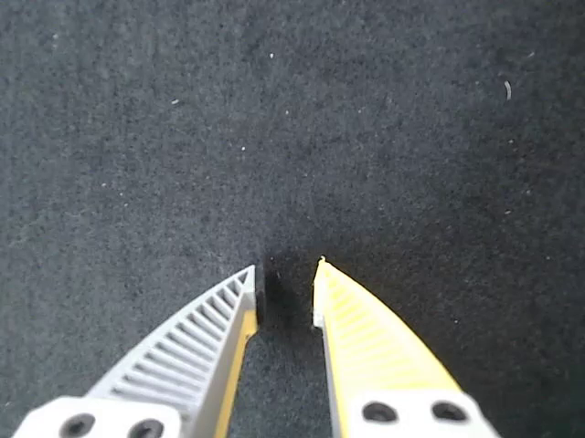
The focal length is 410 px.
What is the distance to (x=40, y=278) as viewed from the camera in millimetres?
133

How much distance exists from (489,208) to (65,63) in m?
0.131

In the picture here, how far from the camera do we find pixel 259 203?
12.3 cm

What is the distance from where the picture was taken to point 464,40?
113mm

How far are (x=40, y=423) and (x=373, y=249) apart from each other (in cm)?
8.8

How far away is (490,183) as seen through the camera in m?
0.116

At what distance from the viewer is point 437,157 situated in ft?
0.383

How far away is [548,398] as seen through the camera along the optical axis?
0.119 m

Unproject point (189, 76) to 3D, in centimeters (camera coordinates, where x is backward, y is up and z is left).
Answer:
(-12.2, 4.0, 2.7)

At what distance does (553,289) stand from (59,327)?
0.148 metres

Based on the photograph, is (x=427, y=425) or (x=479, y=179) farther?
(x=479, y=179)

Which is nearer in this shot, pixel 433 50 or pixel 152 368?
pixel 152 368

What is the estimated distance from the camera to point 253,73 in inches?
4.73

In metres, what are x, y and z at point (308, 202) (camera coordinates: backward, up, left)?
(-0.121, 0.003, -0.008)

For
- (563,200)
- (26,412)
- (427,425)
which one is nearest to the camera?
(427,425)

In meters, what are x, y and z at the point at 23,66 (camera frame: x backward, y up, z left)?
(-0.128, 0.045, 0.079)

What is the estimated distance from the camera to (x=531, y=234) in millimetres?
116

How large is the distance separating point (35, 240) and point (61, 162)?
26 mm

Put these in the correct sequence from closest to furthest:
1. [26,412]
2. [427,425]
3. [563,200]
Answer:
[427,425]
[563,200]
[26,412]

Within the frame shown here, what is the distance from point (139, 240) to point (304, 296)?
0.175ft

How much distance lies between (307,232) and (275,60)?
0.050m

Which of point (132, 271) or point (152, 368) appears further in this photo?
point (132, 271)

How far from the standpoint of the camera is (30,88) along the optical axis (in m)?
0.128
